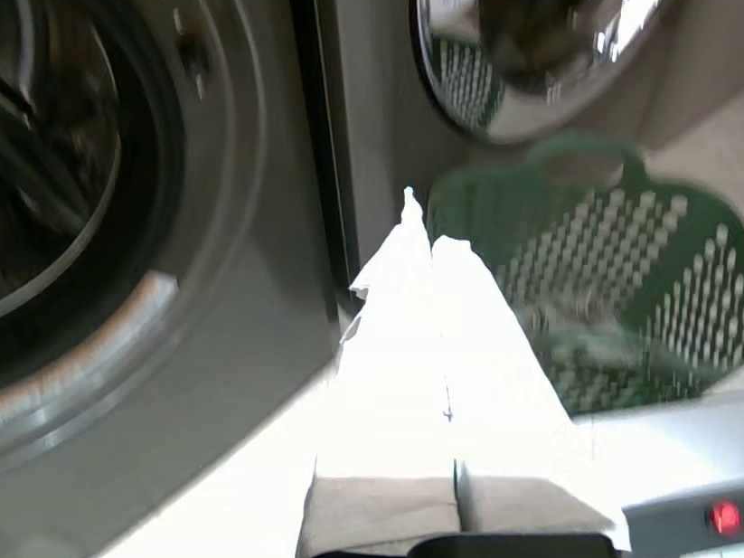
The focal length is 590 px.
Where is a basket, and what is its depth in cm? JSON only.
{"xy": [622, 264], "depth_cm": 88.6}
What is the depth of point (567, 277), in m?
0.93
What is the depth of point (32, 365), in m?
0.58
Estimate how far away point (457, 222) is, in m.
0.83
